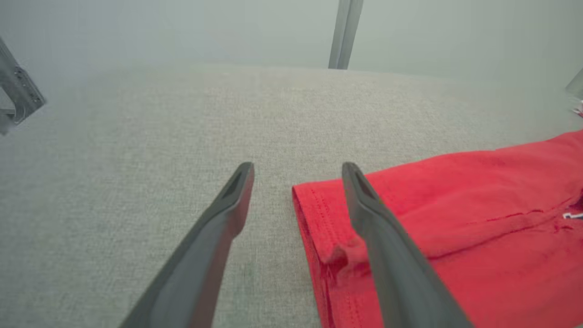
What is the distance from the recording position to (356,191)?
0.086 m

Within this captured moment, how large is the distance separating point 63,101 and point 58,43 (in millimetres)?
548

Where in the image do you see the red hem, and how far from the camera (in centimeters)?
(328, 237), 16.2 centimeters

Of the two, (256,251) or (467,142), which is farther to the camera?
(467,142)

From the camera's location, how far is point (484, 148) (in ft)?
0.831

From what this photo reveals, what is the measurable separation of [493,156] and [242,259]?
27.0cm

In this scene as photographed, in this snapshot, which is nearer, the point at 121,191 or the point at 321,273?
the point at 321,273

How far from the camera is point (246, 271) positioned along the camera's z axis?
0.494 ft

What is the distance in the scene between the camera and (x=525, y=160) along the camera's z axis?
0.236 m

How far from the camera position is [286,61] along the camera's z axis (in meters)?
0.706

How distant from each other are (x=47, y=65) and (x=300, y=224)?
3.161ft

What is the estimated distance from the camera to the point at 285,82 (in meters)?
0.345

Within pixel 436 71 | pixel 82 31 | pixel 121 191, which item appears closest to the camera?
pixel 121 191

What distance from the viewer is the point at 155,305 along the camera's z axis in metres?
0.051

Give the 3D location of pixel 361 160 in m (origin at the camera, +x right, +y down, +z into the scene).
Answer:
(0.072, 0.005, 0.228)

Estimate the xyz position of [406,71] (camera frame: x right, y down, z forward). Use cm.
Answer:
(40.2, -29.5, 77.5)

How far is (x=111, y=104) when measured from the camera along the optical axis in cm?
28.1

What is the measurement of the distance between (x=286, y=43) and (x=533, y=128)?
0.603 metres
